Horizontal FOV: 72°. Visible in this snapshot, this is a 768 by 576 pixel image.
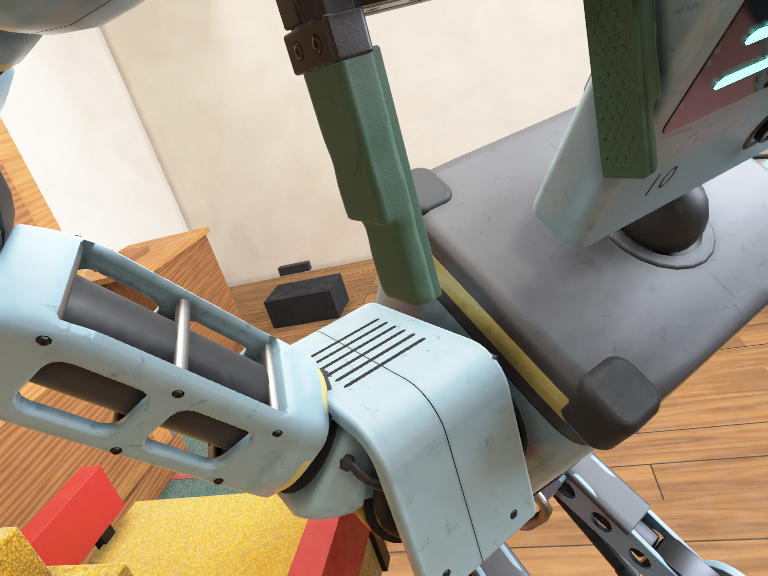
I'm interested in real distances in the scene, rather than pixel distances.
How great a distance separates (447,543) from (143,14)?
385.2 centimetres

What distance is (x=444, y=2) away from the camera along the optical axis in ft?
9.81

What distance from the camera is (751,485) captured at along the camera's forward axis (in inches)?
53.44

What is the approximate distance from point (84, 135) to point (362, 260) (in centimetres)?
188.9

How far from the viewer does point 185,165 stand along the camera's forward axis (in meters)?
3.71

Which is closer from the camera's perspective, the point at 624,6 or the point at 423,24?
the point at 624,6

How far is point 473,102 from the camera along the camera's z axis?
3.19 meters

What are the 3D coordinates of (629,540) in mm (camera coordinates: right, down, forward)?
(361, 371, 773)

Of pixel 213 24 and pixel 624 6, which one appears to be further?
pixel 213 24

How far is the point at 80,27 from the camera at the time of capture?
17.9 cm

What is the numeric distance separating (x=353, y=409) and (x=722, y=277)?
0.30 metres

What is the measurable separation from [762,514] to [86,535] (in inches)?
59.56

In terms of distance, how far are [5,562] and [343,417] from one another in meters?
0.33

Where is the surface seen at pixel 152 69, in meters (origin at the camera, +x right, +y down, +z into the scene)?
(-1.520, -1.435, 3.452)

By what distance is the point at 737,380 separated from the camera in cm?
170.8

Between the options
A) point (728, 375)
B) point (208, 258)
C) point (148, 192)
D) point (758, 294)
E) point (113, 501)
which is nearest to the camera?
point (758, 294)

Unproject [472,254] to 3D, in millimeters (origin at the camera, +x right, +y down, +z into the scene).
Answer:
(63, -24, 377)

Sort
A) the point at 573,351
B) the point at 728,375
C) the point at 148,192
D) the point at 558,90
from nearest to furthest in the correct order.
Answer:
1. the point at 573,351
2. the point at 728,375
3. the point at 558,90
4. the point at 148,192

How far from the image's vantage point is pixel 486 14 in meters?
2.98

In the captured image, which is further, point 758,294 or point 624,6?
point 758,294

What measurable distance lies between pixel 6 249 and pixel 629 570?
0.95 m

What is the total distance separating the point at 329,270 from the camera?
3.80 meters

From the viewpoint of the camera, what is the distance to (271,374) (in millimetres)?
326
